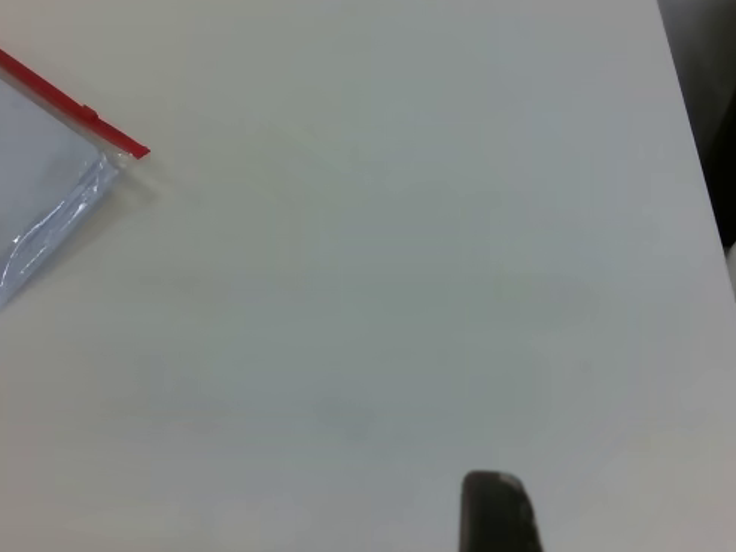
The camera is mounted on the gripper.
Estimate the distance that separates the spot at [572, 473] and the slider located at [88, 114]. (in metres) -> 0.370 m
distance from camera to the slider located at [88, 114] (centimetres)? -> 58.2 cm
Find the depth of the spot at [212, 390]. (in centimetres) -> 49.7 cm
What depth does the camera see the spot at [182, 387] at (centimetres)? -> 49.7 cm
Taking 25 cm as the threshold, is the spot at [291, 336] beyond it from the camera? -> yes
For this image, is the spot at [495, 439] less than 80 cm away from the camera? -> yes
